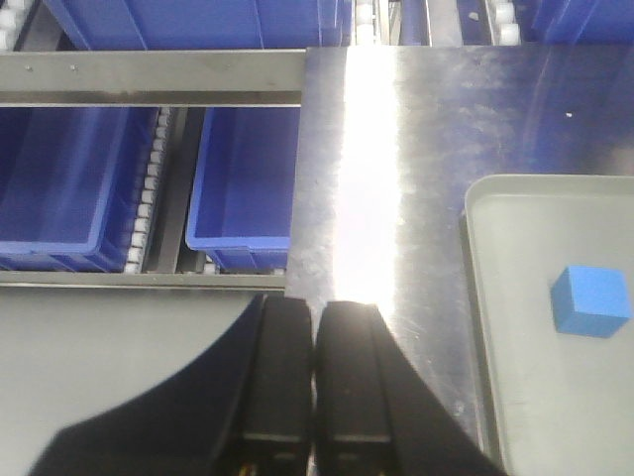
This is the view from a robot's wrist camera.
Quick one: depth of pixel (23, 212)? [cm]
It's 112.2cm away.
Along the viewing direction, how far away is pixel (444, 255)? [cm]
The camera is 38.3cm from pixel (444, 255).
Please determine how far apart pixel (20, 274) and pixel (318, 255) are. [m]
Best guess: 0.945m.
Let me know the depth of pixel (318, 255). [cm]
I'd estimate 39.0cm.
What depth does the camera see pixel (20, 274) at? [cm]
Around 108.1cm.
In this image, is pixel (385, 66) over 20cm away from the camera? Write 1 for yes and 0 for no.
1
